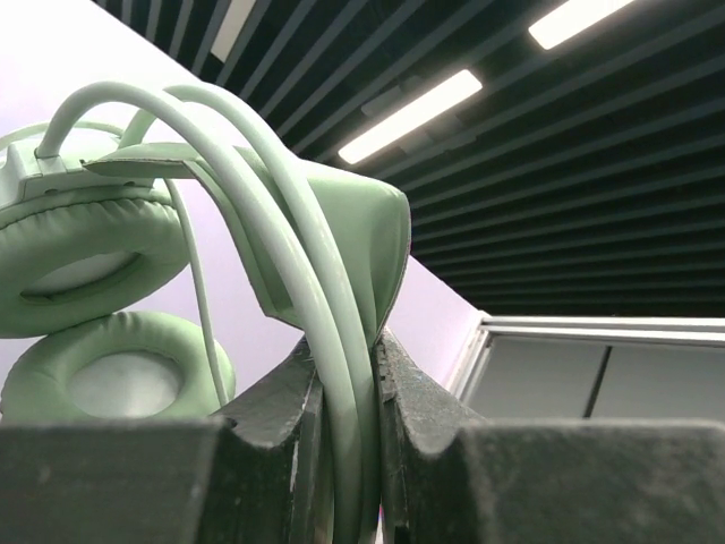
How far does the camera sit from pixel (x=697, y=134)? No need to be exact.
Answer: 1.9 metres, roughly.
Is pixel (x=249, y=234) in front of pixel (x=468, y=95), as seen from the camera? Answer yes or no.
Answer: yes
depth from camera for pixel (x=526, y=201)
No need to be exact.
Answer: It's about 2.8 metres away.
Pixel (x=468, y=95) is how far from pixel (x=237, y=34)? No need to be exact.
Answer: Estimated: 1.3 metres.
Distance of pixel (x=431, y=230) from the lens? No need to be exact.
Answer: The depth is 3.5 metres.
Camera-wise, pixel (x=53, y=238) or pixel (x=237, y=34), which is closer?
Answer: That would be pixel (x=53, y=238).
Please give distance of pixel (x=53, y=238) from pixel (x=249, y=234). No need to be exact.
Answer: It's about 0.1 metres.
Between pixel (x=697, y=134) and pixel (x=526, y=201), how far is it? No need to be exact.
Answer: I'd say 1.0 metres.
